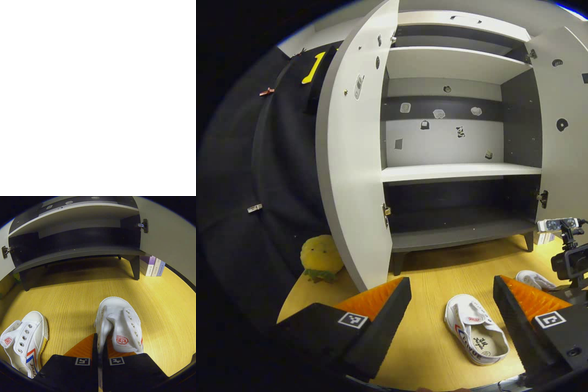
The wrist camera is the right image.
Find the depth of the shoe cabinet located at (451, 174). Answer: 38.8cm
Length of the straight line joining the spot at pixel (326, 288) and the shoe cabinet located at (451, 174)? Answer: 51.8cm
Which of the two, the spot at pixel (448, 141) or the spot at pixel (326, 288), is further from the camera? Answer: the spot at pixel (448, 141)
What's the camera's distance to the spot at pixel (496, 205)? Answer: 59.0cm
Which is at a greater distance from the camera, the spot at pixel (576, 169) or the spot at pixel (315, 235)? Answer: the spot at pixel (315, 235)
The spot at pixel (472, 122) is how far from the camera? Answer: 59.2cm
